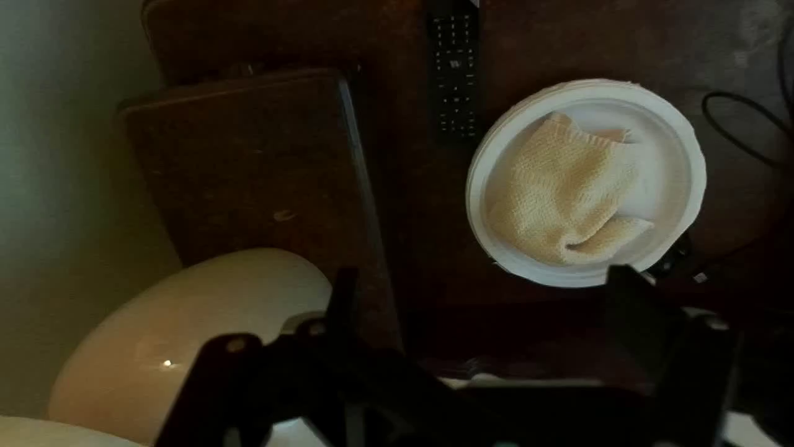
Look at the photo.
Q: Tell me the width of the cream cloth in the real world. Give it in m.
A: 0.184 m.
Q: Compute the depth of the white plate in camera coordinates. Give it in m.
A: 0.482 m.
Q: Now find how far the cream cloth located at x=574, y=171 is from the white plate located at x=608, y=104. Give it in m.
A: 0.077 m.
